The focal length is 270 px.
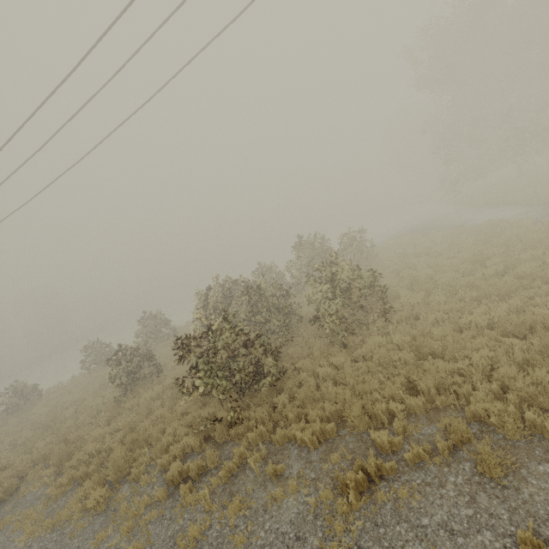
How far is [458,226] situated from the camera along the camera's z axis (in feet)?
60.2

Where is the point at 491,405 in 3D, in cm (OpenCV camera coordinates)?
(372, 225, 471)

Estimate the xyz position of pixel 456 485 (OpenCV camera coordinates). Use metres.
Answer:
(2.77, 3.21, 4.17)

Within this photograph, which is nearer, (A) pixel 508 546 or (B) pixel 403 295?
(A) pixel 508 546

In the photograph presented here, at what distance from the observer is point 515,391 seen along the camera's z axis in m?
4.99

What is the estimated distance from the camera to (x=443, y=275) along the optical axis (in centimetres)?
1134

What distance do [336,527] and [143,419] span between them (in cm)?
801

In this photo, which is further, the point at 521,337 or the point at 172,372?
the point at 172,372

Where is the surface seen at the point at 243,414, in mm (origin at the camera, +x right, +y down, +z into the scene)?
(-912, 4084, 7992)

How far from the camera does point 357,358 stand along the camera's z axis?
8.63m

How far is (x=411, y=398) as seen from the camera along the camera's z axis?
6.19 metres

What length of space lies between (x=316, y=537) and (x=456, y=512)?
2088 millimetres

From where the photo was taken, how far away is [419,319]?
9.64m

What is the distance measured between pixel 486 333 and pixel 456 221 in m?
17.7

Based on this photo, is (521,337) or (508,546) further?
(521,337)

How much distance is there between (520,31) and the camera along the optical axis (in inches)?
810

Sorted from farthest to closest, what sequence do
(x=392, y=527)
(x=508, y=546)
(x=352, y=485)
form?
(x=352, y=485), (x=392, y=527), (x=508, y=546)

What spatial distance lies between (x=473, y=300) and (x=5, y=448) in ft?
70.8

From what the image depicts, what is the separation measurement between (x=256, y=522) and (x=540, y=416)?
198 inches

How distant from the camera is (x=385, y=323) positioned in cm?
942

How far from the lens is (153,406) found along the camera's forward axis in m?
11.3

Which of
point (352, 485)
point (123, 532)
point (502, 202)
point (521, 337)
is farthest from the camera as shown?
point (502, 202)
